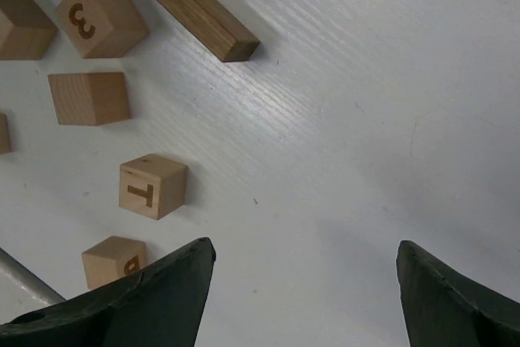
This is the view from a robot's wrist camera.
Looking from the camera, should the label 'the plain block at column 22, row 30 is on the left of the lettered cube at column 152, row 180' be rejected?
No.

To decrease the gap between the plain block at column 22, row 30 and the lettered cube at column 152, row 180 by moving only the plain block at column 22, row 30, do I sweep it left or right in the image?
Right.

